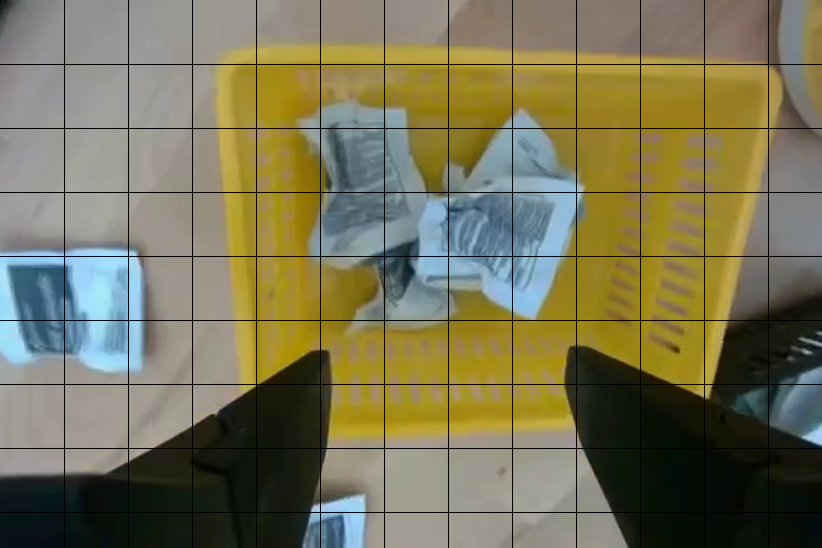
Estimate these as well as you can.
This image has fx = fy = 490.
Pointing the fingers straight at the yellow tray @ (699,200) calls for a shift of 86 mm right and 26 mm up.
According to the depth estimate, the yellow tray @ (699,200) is 158 mm from the camera.
